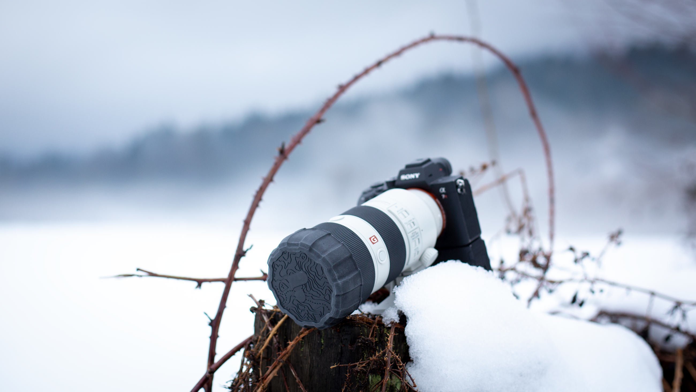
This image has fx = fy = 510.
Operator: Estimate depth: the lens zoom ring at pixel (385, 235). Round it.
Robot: 56 cm.
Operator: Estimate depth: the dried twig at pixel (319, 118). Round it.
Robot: 68 cm.
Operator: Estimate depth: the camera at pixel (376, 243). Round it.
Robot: 54 cm.
